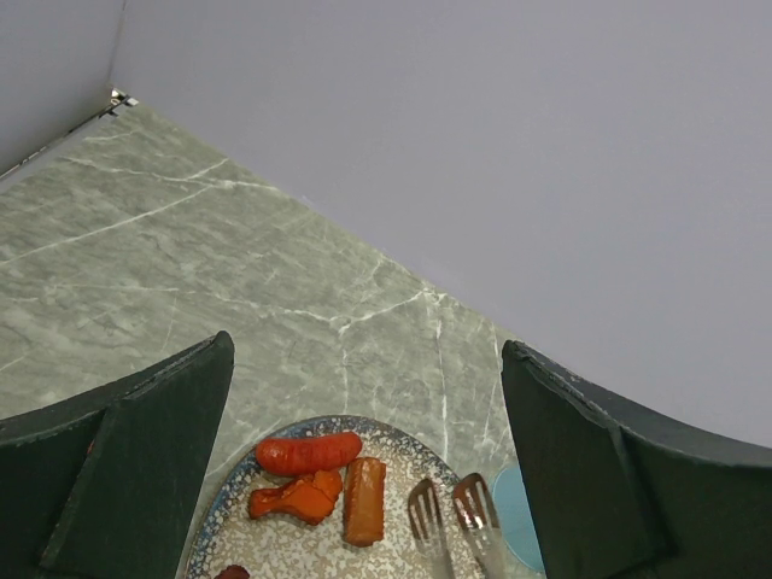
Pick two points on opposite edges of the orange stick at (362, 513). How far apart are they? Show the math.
True size: about 6.9 cm
Opposite edges: (361, 547), (366, 458)
Apparent size = sqrt((366 - 361)^2 + (547 - 458)^2) = 89 px
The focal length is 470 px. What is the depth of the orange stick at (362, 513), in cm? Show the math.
Depth = focal length * true size / apparent size = 470 * 6.9 / 89 = 36.4 cm
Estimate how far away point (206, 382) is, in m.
0.128
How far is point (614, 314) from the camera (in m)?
0.646
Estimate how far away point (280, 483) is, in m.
0.361
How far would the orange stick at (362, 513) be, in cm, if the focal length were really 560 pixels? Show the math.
Depth = focal length * true size / apparent size = 560 * 6.9 / 89 = 43.4 cm
